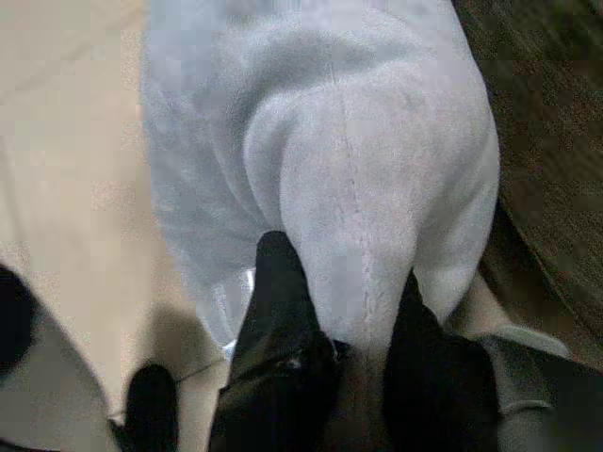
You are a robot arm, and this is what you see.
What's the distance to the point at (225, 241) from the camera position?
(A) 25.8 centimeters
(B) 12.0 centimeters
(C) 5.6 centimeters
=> (B) 12.0 centimeters
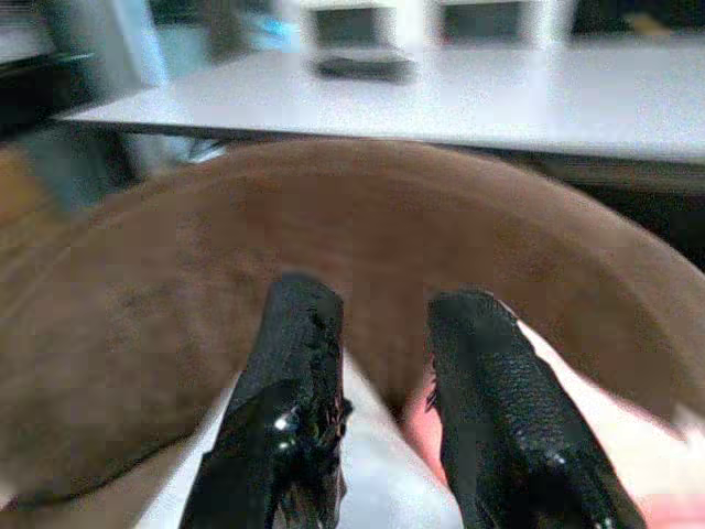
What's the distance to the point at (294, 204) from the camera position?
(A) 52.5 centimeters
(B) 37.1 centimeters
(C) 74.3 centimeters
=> (A) 52.5 centimeters
